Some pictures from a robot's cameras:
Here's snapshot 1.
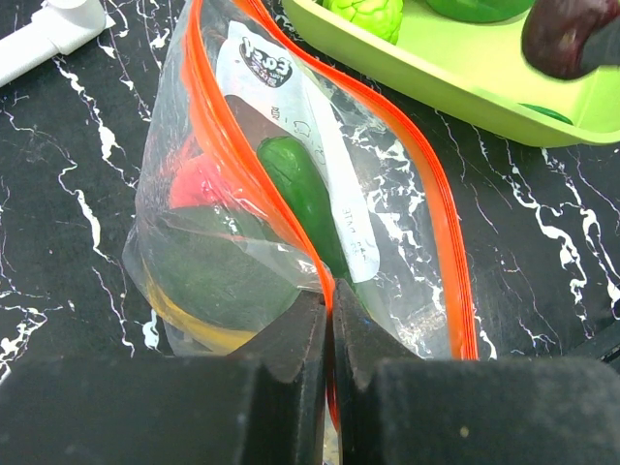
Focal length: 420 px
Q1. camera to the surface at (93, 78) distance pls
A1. 360 mm

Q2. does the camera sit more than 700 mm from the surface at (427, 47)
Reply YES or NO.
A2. NO

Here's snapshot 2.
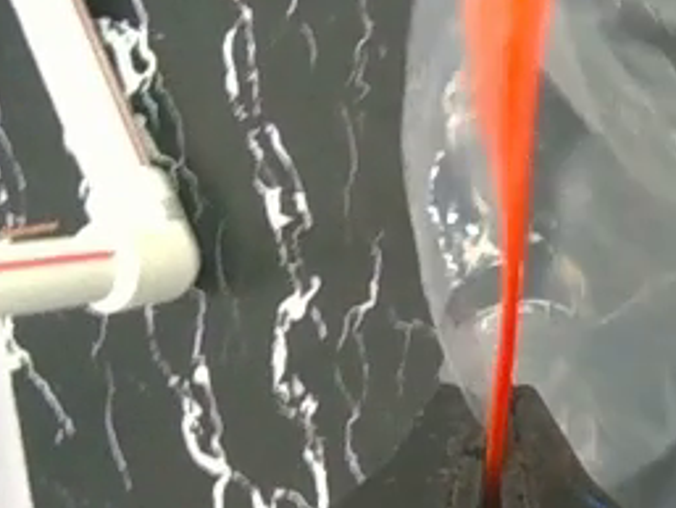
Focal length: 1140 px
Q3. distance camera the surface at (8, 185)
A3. 531 mm

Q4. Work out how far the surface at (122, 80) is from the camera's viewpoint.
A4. 492 mm

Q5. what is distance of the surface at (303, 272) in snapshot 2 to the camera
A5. 450 mm

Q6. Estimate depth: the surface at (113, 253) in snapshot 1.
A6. 339 mm

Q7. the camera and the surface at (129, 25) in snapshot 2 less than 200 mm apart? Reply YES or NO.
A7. NO

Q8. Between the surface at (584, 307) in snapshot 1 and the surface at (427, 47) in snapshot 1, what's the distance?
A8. 294 mm

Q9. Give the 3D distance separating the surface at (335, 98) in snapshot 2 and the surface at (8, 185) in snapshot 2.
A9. 173 mm

